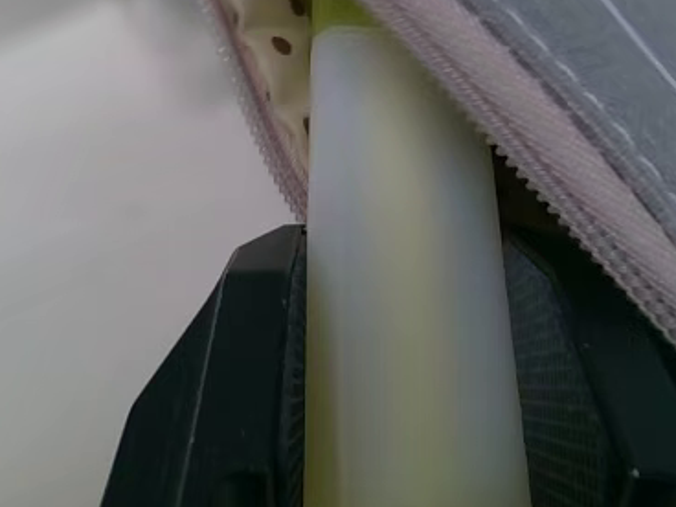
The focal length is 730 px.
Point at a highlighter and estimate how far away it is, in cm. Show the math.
Pixel: (399, 357)
Edges: (310, 307), (508, 310)
Size in pixels = sqrt((508 - 310)^2 + (310 - 307)^2) = 198 px
Real size: about 2.2 cm
Depth = focal length * real size / size in pixels = 730 * 2.2 / 198 = 8.1 cm
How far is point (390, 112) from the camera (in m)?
0.089
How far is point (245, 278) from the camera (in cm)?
7.8
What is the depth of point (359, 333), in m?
0.078
